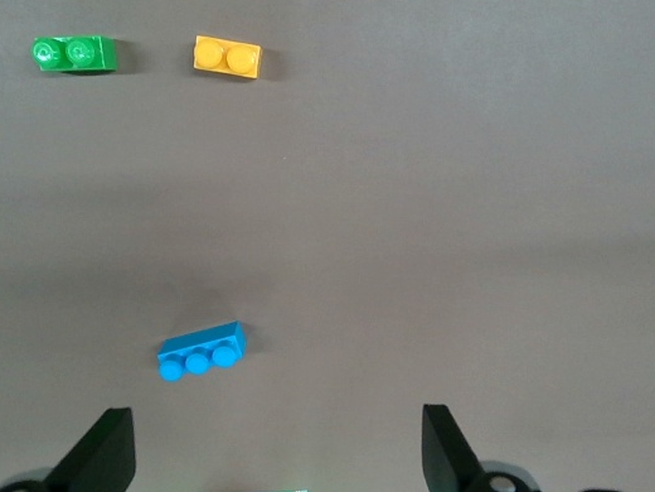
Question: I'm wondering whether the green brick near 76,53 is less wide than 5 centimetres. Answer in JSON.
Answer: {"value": true}

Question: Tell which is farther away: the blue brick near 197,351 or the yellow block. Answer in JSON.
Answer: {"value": "blue brick"}

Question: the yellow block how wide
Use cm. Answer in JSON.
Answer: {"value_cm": 3.0}

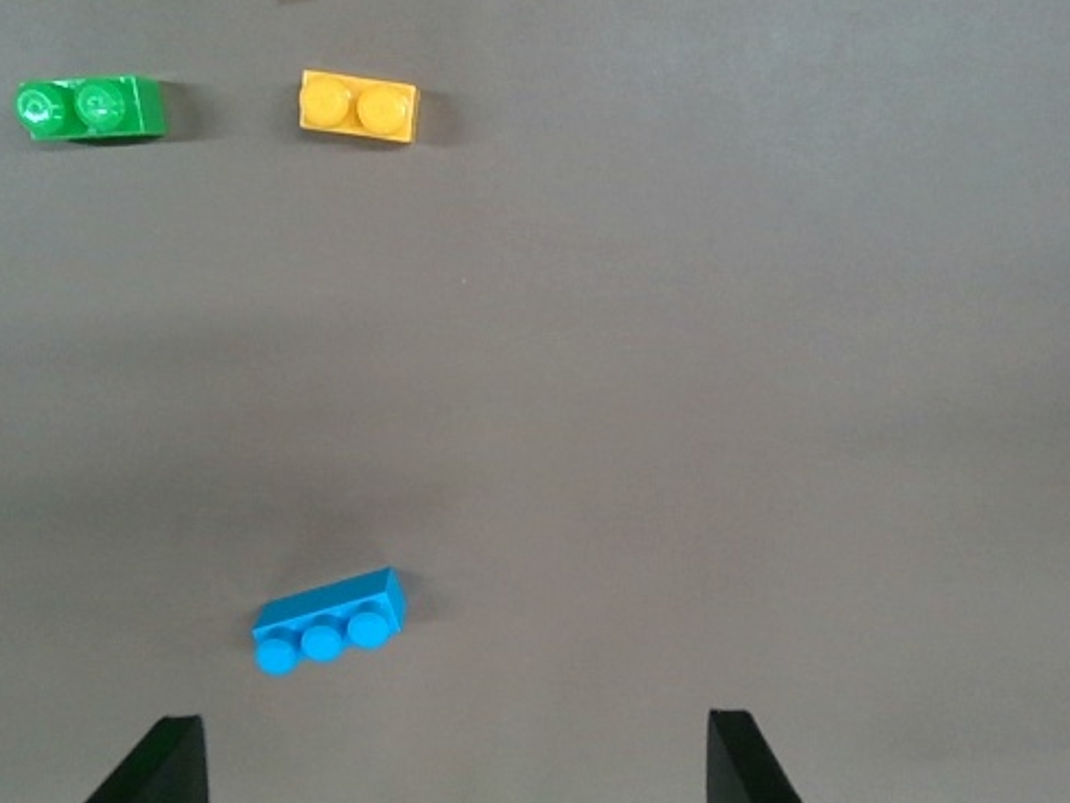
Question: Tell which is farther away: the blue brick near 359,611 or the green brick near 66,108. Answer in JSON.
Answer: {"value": "blue brick"}

